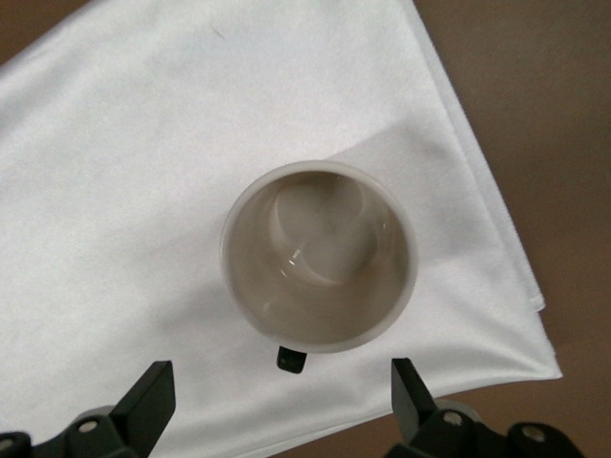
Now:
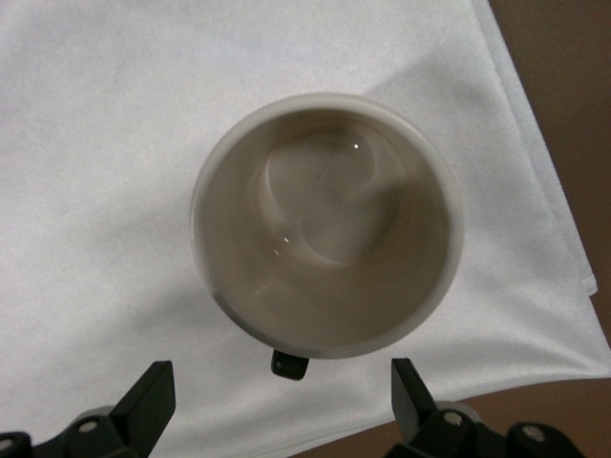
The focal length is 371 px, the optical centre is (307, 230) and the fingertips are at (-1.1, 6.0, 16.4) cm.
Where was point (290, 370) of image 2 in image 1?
[292, 365]
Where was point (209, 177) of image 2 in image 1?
[236, 215]
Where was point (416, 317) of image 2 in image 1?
[385, 322]
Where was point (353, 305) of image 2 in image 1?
[343, 314]
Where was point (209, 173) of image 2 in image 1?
[236, 212]
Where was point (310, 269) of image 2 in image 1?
[310, 286]
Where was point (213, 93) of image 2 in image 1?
[234, 144]
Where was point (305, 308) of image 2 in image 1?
[304, 315]
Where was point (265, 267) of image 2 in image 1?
[274, 284]
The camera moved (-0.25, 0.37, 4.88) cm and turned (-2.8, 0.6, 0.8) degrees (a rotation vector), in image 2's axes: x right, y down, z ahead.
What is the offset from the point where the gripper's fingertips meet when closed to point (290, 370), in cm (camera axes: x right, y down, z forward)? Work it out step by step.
In image 1: (292, 365)
Lens distortion: small
With the camera's turn undone = (292, 365) rotated by (2.8, -0.6, -0.8) degrees = (290, 345)
Shift in y = 345 - 370 = -25 px
Pixels from centre = 345 - 230 = 115 px
Depth = (focal length * move down - pixels from centre * move ahead) / shift = (371 * 0.37 - 115 * 4.88) / (-25) = (137.27 - 561.2) / (-25) = -423.93 / (-25) = 17.0 cm
Right of the camera = (x - centre x) * depth / focal length = (290 - 307) * 17.0 / 371 = -0.8 cm
Down from the camera = (y - centre y) * depth / focal length = (370 - 230) * 17.0 / 371 = 6.4 cm
From the fingertips = (right, down, depth) - fingertips = (-0.8, 6.4, 17.0) - (-1.1, 6.0, 16.4) = (0.3, 0.4, 0.6) cm
Between the fingers? maybe
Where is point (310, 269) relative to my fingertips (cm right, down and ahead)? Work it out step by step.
In image 1: (310, 286)
Lens distortion: small
With the camera's turn undone = (310, 286) rotated by (2.8, -0.6, -0.8) degrees = (307, 268)
Shift in x = 307 - 310 = -3 px, too small to triangulate
Depth: about 20.9 cm
Right of the camera = (x - centre x) * depth / focal length = (310 - 307) * 20.9 / 371 = 0.2 cm
Down from the camera = (y - centre y) * depth / focal length = (269 - 230) * 20.9 / 371 = 2.2 cm
From the fingertips = (right, down, depth) - fingertips = (0.2, 2.2, 20.9) - (-1.1, 6.0, 16.4) = (1.3, -3.8, 4.5) cm
Between the fingers? no
